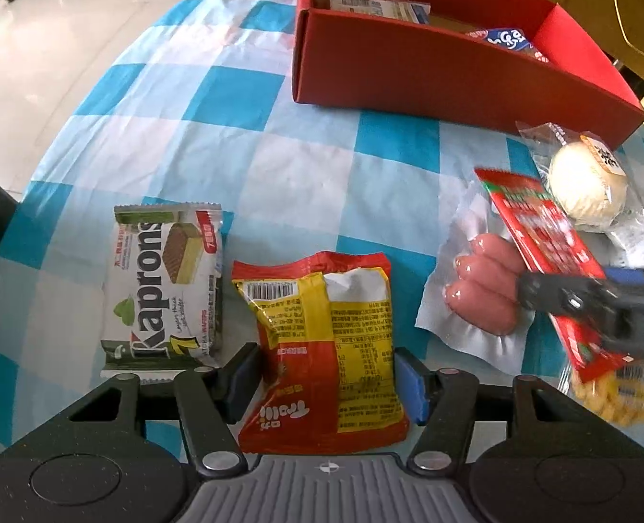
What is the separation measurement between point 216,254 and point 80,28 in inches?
37.57

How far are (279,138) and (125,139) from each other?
97 mm

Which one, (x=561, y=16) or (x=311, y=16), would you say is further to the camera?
(x=561, y=16)

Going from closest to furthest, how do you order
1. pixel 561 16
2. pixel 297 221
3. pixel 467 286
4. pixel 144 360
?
1. pixel 144 360
2. pixel 467 286
3. pixel 297 221
4. pixel 561 16

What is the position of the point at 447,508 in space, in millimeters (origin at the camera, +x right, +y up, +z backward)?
(20, -40, -46)

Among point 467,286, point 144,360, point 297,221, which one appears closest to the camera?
point 144,360

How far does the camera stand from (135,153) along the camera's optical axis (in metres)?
0.186

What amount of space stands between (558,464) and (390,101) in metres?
0.206

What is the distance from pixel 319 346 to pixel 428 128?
16.0 centimetres

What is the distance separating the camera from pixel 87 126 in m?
0.191

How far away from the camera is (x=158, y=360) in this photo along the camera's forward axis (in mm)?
139

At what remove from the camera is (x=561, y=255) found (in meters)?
0.149

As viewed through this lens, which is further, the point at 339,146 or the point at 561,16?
the point at 561,16

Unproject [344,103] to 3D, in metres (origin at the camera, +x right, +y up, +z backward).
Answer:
(0.014, 0.097, -0.204)

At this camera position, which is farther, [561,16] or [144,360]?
[561,16]

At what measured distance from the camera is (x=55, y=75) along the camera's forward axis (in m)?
0.557

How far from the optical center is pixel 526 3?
25.7 centimetres

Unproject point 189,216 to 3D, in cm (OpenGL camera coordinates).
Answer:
(-6.2, 2.1, -15.9)

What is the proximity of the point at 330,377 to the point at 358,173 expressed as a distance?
0.115 metres

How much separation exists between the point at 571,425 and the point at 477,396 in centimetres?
2.7

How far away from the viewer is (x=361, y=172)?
19.6cm

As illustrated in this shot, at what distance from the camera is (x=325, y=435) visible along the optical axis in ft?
0.408

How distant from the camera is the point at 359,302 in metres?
0.140
